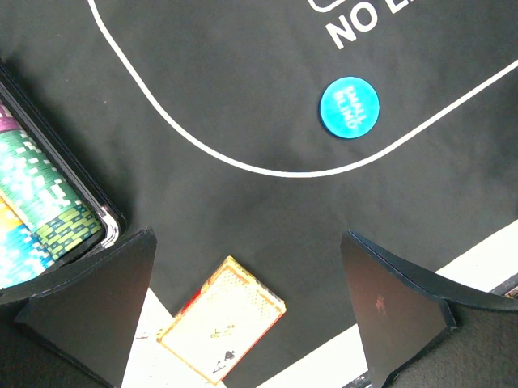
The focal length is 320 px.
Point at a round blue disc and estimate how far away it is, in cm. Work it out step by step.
Location: (349, 106)
Edge pixels: (319, 107), (380, 107)
Size in pixels = 380 − 319 = 61 px
Physical size ≈ 5.1 cm
Depth = focal length × physical size ÷ size in pixels = 320 × 5.1 ÷ 61 = 26.8 cm
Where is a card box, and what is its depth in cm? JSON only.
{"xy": [222, 320], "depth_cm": 26.2}
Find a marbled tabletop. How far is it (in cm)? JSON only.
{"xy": [486, 259], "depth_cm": 29.5}
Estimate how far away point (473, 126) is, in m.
0.278
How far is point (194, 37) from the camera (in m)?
0.254
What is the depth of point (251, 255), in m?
0.279
